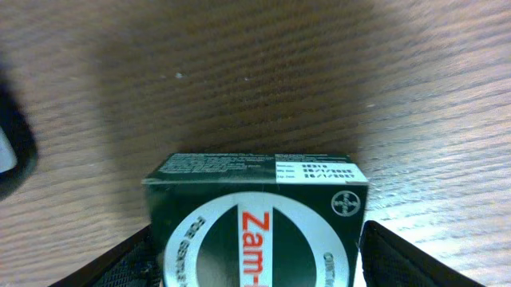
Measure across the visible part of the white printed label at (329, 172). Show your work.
True size ≈ 2.5 cm
Edge pixels: (275, 172), (361, 172)
Apparent size = 361 − 275 = 86 px
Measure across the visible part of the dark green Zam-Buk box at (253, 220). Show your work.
True size ≈ 5.9 cm
Edge pixels: (152, 220), (362, 220)
Apparent size = 362 − 152 = 210 px
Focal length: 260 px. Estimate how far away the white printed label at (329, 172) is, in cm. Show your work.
Distance = focal length × true size ÷ apparent size = 260 × 2.5 ÷ 86 = 7.6 cm
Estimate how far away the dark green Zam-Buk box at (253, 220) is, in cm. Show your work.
Distance = focal length × true size ÷ apparent size = 260 × 5.9 ÷ 210 = 7.3 cm
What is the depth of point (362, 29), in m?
0.08
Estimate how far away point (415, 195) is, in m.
0.10
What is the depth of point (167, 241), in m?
0.07
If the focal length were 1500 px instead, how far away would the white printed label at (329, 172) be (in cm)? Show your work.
Distance = focal length × true size ÷ apparent size = 1500 × 2.5 ÷ 86 = 43.6 cm
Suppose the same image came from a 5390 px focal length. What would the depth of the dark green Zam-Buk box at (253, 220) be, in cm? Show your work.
Distance = focal length × true size ÷ apparent size = 5390 × 5.9 ÷ 210 = 151.4 cm
